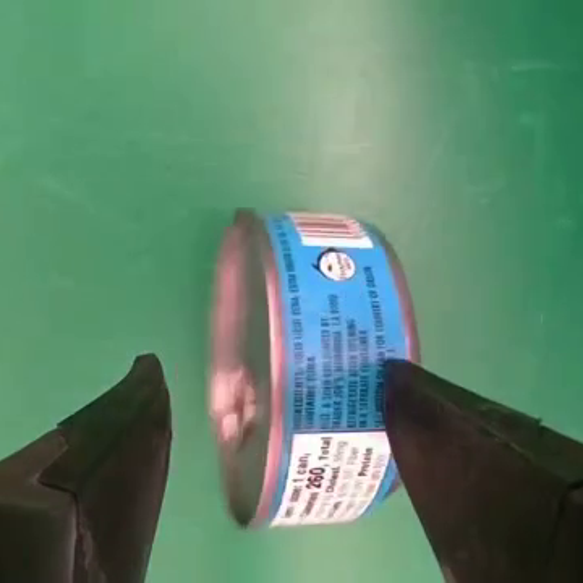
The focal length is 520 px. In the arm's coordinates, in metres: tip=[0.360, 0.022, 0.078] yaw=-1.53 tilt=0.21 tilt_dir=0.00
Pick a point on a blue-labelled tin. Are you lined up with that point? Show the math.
Blue-labelled tin: pixel (311, 365)
Spot straight below the gripper: (285, 382)
Gap right in the picture ≈ 0.004 m
Gap up in the picture ≈ 0.007 m
Picture right, in the arm's axes = (cos(yaw), sin(yaw)) = (cos(-1.53), sin(-1.53)) = (0.041, -0.999)
Picture up, in the arm's axes = (-sin(yaw), cos(yaw)) = (0.999, 0.041)
Move = gap right × picture right + gap up × picture up = 0.004 × (0.041, -0.999) + 0.007 × (0.999, 0.041) = (0.007, -0.004) m
New position = tip + move = (0.360, 0.022) + (0.007, -0.004) = (0.367, 0.018) m
Length of the move = √(0.007² + (-0.004)²) = 0.008 m
Lined up (within 0.02 m)? 0.008 < 0.02, so yes
